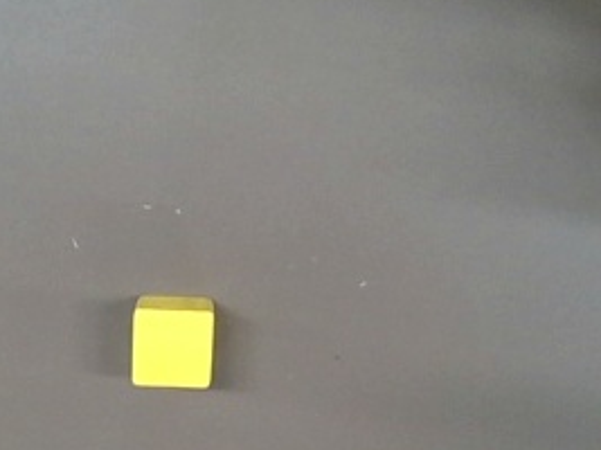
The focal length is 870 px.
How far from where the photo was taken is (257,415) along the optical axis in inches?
23.42

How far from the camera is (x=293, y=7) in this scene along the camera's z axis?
1.874 feet

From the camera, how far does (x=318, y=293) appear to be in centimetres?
59.0

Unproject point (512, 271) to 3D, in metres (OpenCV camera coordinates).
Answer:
(0.137, 0.032, 0.599)

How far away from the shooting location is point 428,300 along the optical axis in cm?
59.7

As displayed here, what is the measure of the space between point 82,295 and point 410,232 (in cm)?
22.3

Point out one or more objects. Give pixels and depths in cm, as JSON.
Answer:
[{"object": "block", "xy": [176, 345], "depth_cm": 53.4}]

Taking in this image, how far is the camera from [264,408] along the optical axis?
1.951 ft

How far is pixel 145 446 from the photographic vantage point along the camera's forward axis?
590 millimetres

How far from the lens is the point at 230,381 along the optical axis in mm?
591

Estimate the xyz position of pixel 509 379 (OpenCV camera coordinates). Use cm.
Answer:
(14.0, 10.5, 60.6)

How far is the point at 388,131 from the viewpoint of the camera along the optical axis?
0.584 metres

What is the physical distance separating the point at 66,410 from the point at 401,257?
0.251m

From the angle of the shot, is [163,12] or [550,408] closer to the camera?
[163,12]

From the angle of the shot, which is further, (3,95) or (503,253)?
(503,253)

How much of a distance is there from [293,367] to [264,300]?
5.1cm

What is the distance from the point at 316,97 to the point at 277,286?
125mm
